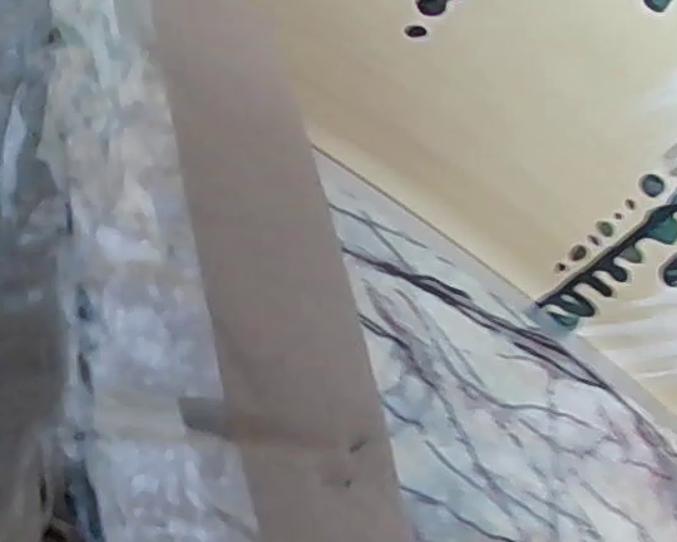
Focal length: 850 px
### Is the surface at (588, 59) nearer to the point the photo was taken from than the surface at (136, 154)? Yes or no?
no

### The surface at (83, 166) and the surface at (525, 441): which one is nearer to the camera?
the surface at (83, 166)

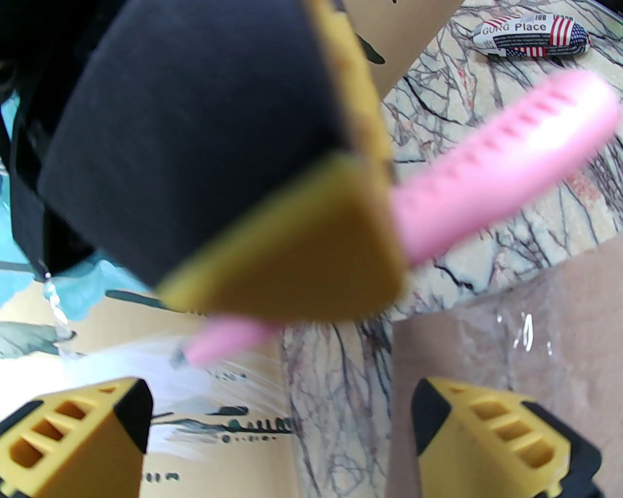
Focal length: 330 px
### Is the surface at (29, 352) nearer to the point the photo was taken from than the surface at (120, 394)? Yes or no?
no

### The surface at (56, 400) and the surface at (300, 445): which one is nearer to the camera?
the surface at (56, 400)

